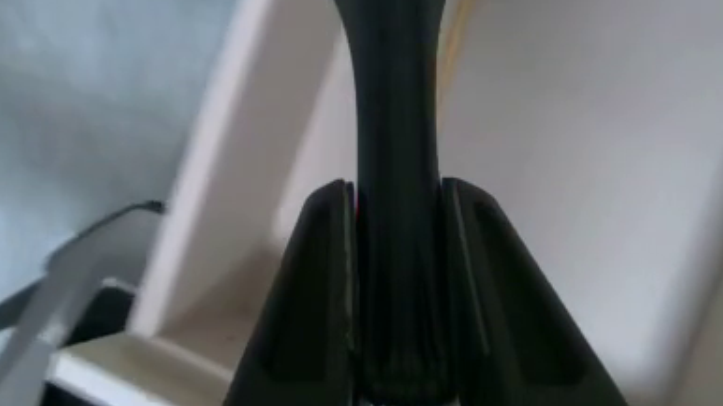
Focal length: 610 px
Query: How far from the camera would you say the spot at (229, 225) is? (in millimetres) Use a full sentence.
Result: The image puts the spot at (229, 225) at a depth of 426 millimetres.
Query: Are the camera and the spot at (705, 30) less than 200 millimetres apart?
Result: no
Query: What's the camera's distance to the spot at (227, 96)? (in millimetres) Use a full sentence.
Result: Seen from the camera, the spot at (227, 96) lies at a depth of 374 millimetres.
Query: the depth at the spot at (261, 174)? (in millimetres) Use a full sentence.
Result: The camera sees the spot at (261, 174) at a depth of 448 millimetres.
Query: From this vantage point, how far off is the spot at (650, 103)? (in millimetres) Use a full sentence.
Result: From the lens, the spot at (650, 103) is about 471 millimetres away.
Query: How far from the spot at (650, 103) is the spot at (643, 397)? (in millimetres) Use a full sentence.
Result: distance from the spot at (643, 397) to the spot at (650, 103) is roughly 225 millimetres
